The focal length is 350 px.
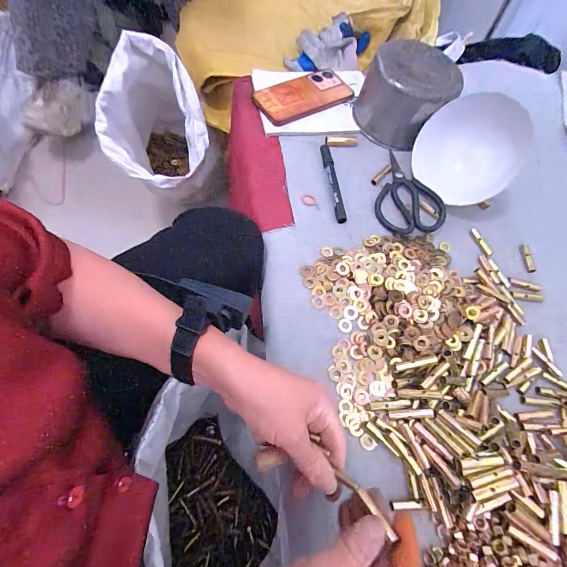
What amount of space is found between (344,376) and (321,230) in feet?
0.617

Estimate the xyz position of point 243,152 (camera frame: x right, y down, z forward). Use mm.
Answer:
(-60, -196, 520)

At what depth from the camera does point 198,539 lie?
56.1 centimetres

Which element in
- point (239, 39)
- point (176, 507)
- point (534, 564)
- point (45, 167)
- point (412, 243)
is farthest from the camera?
point (45, 167)

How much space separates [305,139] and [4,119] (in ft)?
2.749

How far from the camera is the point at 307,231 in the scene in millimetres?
456

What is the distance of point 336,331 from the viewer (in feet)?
1.331

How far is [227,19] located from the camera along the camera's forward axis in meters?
0.845

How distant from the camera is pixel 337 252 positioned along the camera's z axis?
0.448 metres

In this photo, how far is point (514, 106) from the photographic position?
0.441 metres

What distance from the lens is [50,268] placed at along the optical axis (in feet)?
0.955

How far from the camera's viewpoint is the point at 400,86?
0.473 meters

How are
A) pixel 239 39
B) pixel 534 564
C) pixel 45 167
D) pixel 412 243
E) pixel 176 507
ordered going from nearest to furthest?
pixel 534 564, pixel 412 243, pixel 176 507, pixel 239 39, pixel 45 167

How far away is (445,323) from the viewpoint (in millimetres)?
396

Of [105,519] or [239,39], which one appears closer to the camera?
[105,519]

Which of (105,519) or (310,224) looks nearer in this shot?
(105,519)

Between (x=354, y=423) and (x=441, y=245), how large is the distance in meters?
0.268

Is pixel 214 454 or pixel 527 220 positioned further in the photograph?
pixel 214 454

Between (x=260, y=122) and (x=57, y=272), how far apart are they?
0.363 metres

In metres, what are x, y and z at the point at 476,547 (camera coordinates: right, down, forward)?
(0.173, 0.237, 0.313)

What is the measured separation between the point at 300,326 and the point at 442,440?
183 millimetres

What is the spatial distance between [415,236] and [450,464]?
272 mm

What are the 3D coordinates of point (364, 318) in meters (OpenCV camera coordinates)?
(0.095, 0.041, 0.409)
